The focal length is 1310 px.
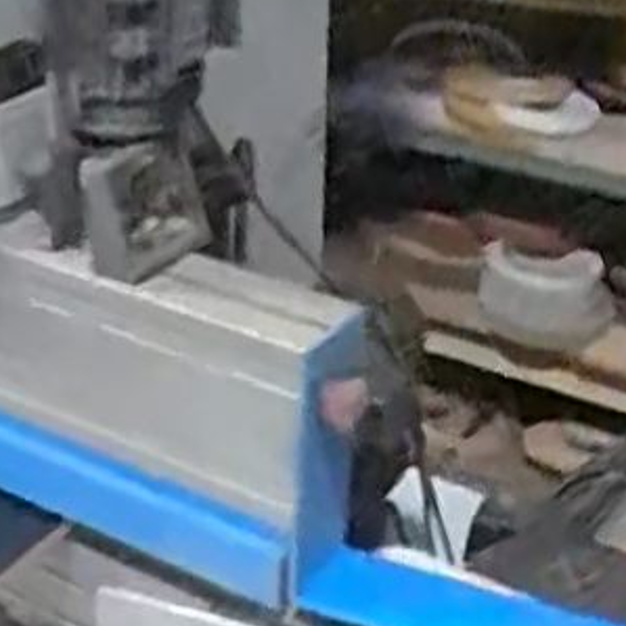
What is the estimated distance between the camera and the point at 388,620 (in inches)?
37.53

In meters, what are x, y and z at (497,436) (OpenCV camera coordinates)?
(0.380, 0.258, 2.740)

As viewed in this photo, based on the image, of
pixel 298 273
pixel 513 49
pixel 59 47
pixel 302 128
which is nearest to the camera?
pixel 59 47

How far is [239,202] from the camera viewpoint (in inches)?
43.81

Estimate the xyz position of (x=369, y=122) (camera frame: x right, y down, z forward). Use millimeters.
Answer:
(101, -347, 2509)

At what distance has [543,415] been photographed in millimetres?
2706

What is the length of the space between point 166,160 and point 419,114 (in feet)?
5.158

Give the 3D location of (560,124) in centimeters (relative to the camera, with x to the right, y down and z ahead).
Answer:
(43.3, -32.7, 242.8)

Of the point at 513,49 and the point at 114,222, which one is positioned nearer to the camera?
the point at 114,222

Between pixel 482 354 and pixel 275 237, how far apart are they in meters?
1.462

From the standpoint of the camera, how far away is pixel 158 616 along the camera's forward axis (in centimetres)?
104.4

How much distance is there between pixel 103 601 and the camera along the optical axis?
105.9cm

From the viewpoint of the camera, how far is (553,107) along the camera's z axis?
2.419 metres

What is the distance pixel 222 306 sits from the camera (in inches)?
37.28

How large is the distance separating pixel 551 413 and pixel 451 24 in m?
0.790

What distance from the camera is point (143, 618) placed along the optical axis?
1.055 m

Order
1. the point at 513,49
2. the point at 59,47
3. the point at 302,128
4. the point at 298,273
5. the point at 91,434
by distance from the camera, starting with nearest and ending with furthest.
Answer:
the point at 59,47, the point at 91,434, the point at 298,273, the point at 302,128, the point at 513,49

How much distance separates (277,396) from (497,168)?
1636mm

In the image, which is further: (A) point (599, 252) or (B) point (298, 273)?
(A) point (599, 252)

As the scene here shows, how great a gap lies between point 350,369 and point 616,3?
5.067ft

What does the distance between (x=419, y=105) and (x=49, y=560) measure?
162.6 cm

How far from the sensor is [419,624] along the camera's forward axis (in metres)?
0.962
